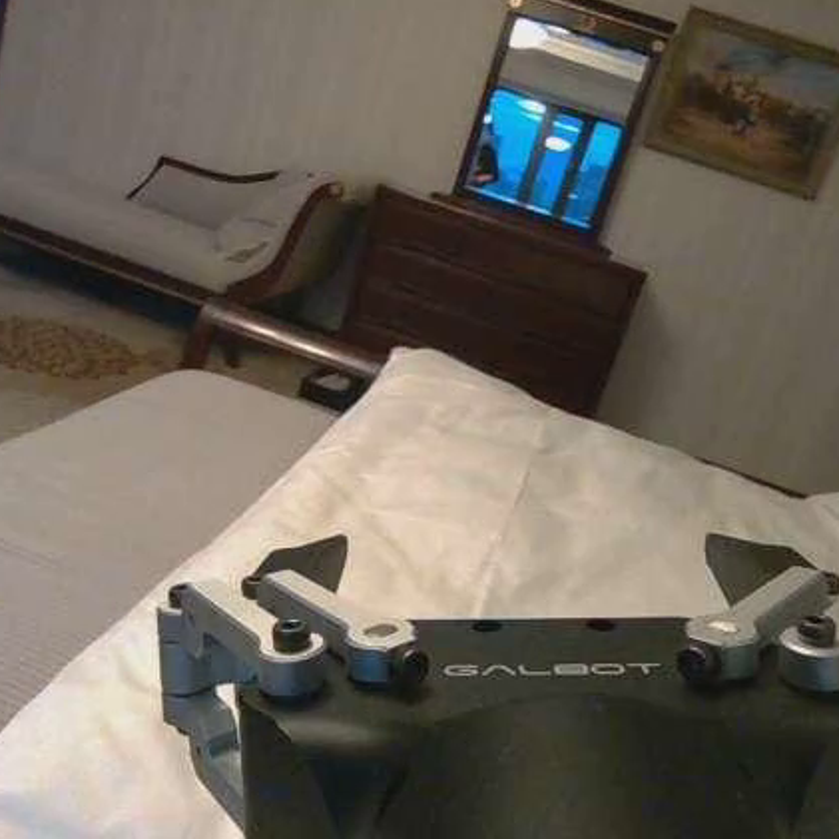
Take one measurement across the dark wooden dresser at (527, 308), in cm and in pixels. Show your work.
True size ≈ 111.9 cm
Opposite edges: (361, 257), (620, 337)
Size in the image = √((620 - 361)² + (337 - 257)²) = 271 px
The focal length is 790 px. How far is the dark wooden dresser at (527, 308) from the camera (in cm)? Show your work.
Depth = focal length × true size / size in the image = 790 × 111.9 / 271 = 326.2 cm
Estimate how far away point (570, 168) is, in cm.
355.5
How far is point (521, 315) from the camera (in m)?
3.232
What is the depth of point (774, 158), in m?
3.468
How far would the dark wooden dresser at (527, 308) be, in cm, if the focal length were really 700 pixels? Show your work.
Depth = focal length × true size / size in the image = 700 × 111.9 / 271 = 289.0 cm
